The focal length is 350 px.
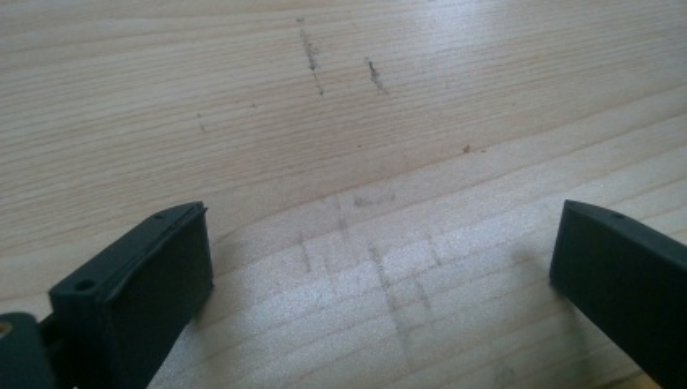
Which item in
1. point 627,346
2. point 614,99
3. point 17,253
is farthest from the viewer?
point 614,99

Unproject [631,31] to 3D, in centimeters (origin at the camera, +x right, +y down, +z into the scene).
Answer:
(11.5, -6.6, 14.0)

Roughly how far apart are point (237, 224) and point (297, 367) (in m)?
0.043

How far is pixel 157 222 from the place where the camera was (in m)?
0.075

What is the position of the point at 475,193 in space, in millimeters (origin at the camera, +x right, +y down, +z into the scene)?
(41, 0, 109)

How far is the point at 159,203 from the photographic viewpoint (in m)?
0.108

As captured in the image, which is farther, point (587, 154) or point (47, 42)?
point (47, 42)

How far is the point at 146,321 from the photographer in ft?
0.208

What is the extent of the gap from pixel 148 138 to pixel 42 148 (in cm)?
3.5

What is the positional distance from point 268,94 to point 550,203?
101 millimetres

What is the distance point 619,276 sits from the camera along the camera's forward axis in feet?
0.216

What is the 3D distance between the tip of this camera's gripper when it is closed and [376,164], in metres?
0.017

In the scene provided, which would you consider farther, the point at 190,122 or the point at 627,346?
the point at 190,122

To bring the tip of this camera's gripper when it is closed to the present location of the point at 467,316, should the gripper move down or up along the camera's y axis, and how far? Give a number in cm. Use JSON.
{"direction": "down", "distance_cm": 2.5}

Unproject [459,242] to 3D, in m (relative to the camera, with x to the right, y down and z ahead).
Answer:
(0.034, 0.014, 0.103)

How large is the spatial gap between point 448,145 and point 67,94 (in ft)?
0.452

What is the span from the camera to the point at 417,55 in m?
0.135

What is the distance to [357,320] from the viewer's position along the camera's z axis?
0.093 metres

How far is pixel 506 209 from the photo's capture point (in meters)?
0.107

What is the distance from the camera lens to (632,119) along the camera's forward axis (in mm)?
122

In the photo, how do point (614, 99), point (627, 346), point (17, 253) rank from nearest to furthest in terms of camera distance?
point (627, 346)
point (17, 253)
point (614, 99)

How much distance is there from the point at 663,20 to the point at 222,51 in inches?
7.03

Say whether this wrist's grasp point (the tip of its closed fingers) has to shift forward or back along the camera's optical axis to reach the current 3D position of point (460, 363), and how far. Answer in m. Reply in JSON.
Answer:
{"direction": "back", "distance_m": 0.025}

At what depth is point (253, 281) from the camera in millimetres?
98

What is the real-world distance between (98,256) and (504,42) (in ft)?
0.489

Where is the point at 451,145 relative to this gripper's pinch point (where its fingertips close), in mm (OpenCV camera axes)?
(26, -24, 4)
